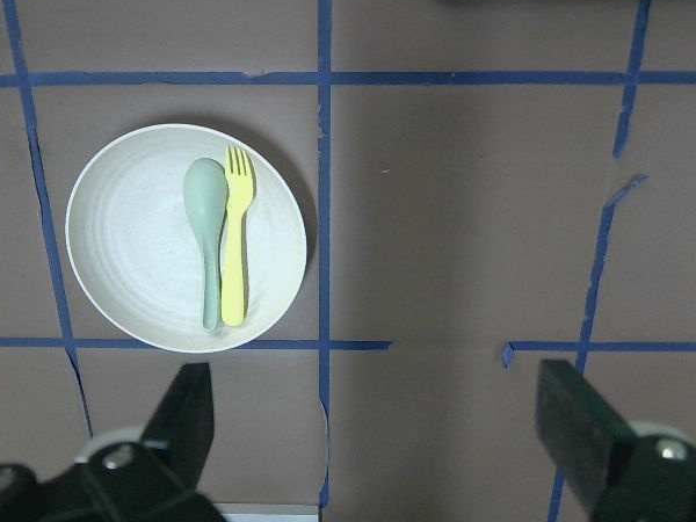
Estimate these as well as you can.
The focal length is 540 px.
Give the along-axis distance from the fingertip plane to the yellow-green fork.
295 mm
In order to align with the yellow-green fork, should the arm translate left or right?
Left
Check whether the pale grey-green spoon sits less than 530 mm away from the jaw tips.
Yes
